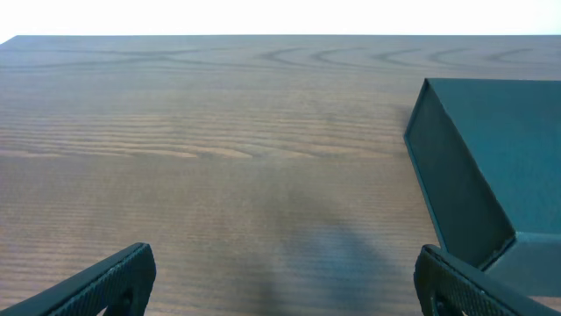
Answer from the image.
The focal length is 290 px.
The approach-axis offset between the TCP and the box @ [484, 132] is 14.0 centimeters.
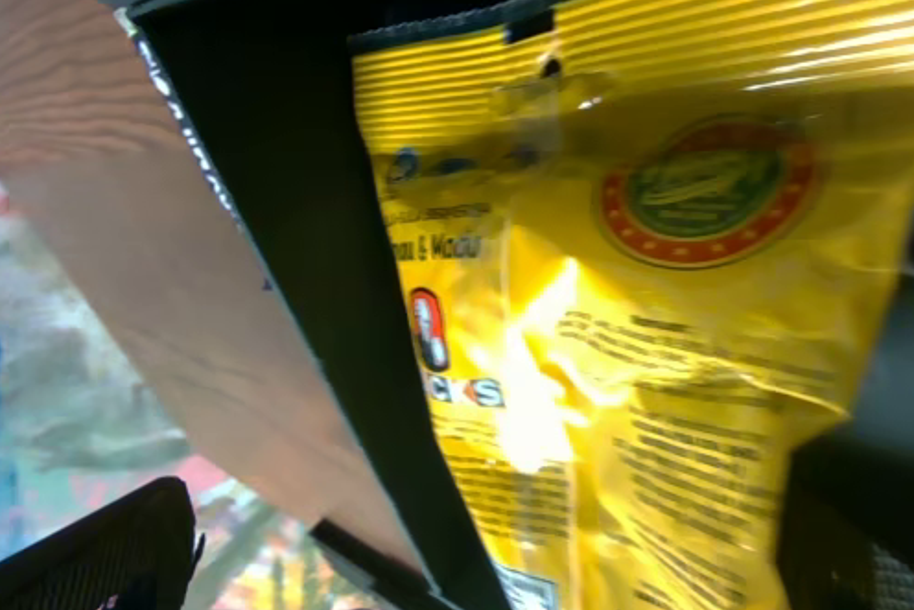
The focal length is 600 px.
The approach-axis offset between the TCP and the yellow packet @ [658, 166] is 1.5 centimeters.
